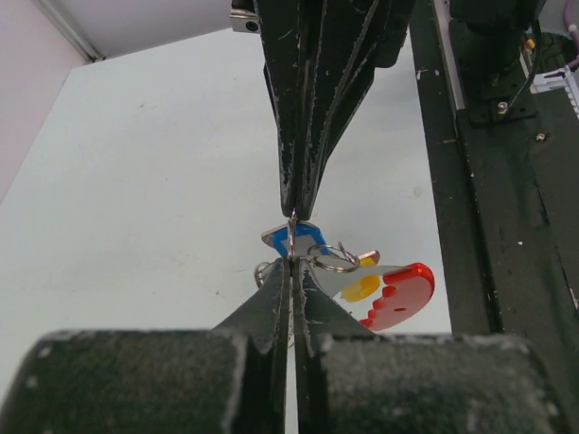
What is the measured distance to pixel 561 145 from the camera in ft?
1.289

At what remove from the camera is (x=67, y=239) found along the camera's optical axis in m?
0.550

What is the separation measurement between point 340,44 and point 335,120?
0.136 feet

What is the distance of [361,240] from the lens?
41.3 centimetres

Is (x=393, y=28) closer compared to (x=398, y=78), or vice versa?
(x=393, y=28)

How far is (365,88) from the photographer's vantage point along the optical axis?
17.1 cm

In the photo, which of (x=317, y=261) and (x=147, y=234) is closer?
(x=317, y=261)

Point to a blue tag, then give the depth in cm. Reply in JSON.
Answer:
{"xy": [278, 240], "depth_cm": 16.5}

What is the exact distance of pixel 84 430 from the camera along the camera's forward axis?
3.0cm

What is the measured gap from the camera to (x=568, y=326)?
309 millimetres

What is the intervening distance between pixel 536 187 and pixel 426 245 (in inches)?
5.09

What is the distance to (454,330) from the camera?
0.340 metres

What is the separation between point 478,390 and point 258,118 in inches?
21.96

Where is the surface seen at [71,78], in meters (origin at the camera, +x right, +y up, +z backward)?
(-0.469, 0.297, -0.799)

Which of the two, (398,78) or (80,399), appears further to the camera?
(398,78)

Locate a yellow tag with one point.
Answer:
[360, 286]

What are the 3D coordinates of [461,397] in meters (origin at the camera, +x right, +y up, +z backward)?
(0.015, -0.015, -0.031)

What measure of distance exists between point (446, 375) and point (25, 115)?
865 millimetres

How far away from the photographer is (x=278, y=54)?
5.05 inches
